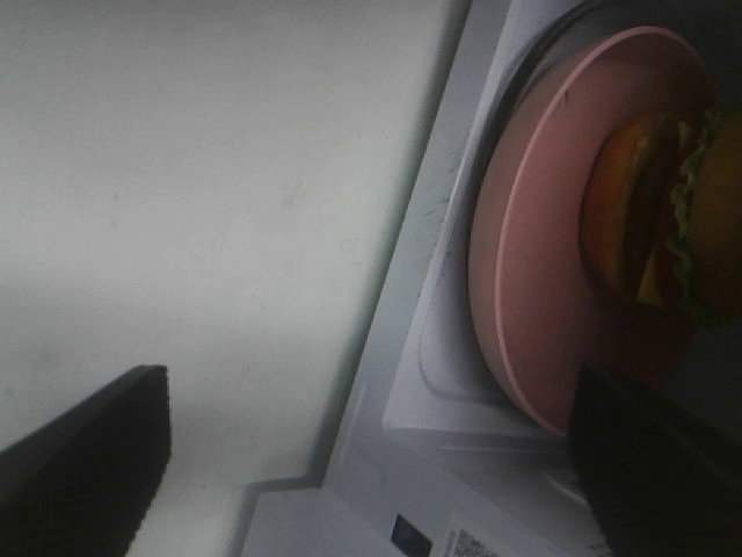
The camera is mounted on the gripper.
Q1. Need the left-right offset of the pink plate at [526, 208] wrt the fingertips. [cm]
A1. That's 8.8 cm right.

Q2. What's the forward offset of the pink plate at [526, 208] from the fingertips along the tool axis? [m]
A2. 0.199 m in the pointing direction.

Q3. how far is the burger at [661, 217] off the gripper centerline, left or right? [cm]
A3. That's 15.4 cm right.

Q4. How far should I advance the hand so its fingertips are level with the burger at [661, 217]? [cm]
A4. Around 18.5 cm to go.

